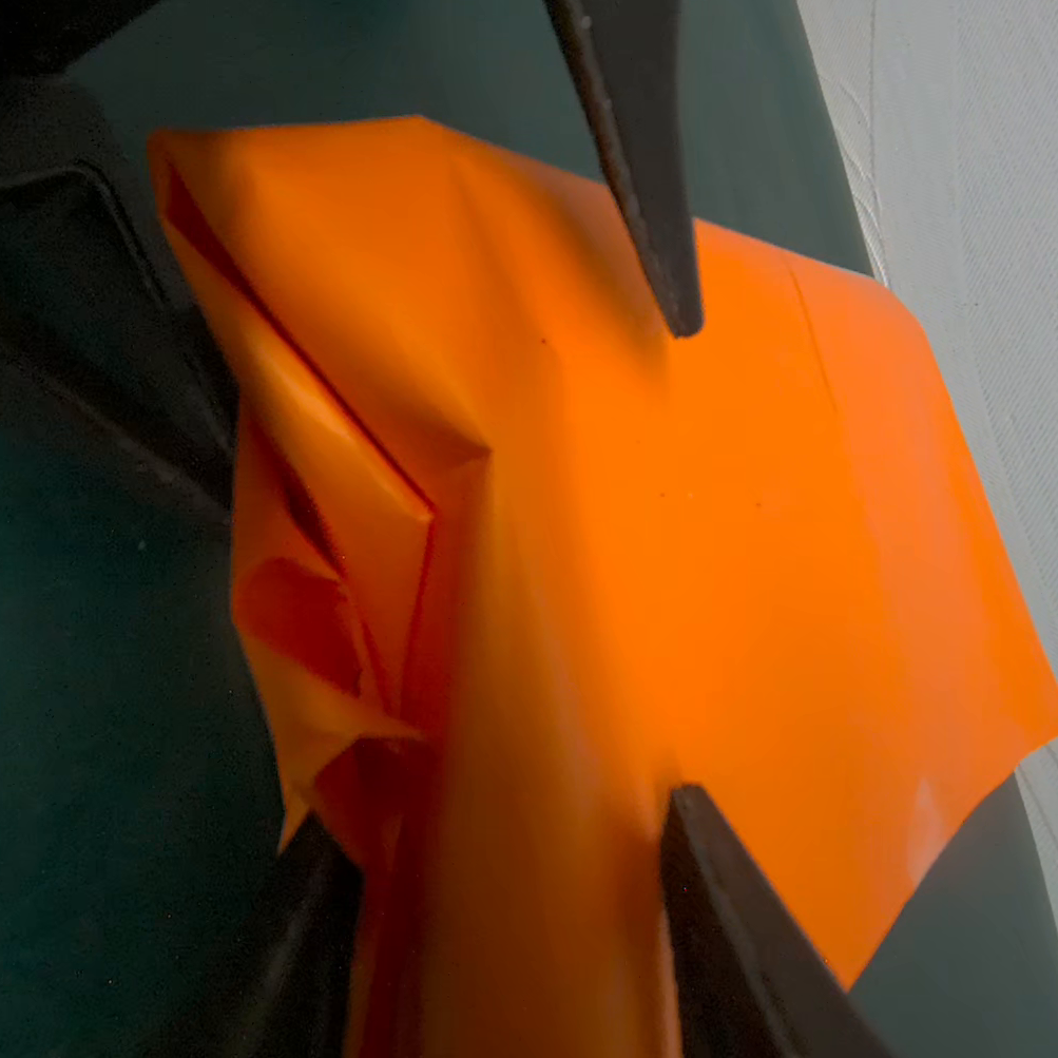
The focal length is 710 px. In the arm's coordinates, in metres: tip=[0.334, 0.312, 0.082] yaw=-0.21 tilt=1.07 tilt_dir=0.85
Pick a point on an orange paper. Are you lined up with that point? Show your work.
Orange paper: pixel (613, 562)
Where the gripper would land if lowered vertically: (490, 839)
Offset right in the picture ~ 0.007 m
Offset up in the picture ~ 0.033 m
Picture right, in the arm's axes = (cos(yaw), sin(yaw)) = (cos(-0.21), sin(-0.21)) = (0.978, -0.208)
Picture up, in the arm's axes = (-sin(yaw), cos(yaw)) = (0.208, 0.978)
Move = offset right * picture right + offset up * picture up = 0.007 * (0.978, -0.208) + 0.033 * (0.208, 0.978) = (0.014, 0.031) m
Target = tip + move = (0.334, 0.312) + (0.014, 0.031) = (0.348, 0.343) m
Length of the move = sqrt(0.014**2 + 0.031**2) = 0.034 m
Lined up (within 0.02 m)? 0.034 >= 0.02, so no
